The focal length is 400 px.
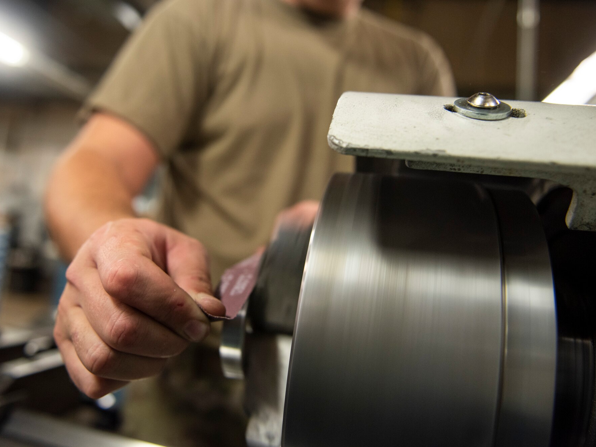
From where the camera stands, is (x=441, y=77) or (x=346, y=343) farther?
(x=441, y=77)

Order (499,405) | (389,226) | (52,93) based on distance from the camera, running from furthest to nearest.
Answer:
(52,93) > (389,226) > (499,405)

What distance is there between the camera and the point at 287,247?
1.06ft

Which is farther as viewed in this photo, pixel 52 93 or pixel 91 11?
pixel 52 93

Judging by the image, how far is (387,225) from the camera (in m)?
0.25

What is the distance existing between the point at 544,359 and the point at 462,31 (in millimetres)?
2785

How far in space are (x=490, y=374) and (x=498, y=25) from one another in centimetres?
259

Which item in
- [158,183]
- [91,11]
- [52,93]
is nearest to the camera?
[91,11]

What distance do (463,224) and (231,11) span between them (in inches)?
28.2

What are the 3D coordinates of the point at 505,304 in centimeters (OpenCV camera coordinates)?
(11, 4, 22)

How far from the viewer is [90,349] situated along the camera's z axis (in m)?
0.30

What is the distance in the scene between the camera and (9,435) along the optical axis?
21.6 inches

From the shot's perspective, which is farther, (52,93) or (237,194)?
(52,93)

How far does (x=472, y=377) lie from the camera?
0.69 feet

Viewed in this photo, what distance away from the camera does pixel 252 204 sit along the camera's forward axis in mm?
791

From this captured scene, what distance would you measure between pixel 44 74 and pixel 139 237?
4.07 m

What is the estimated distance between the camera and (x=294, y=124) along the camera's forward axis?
79cm

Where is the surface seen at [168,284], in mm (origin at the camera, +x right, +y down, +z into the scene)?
(-88, 41, 272)

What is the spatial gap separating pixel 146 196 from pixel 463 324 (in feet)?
13.4

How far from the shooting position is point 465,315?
220 mm

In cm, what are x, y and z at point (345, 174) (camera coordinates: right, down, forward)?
(4, -4, 30)

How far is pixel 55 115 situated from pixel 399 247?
17.9ft

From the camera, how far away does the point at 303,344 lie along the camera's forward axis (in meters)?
0.22
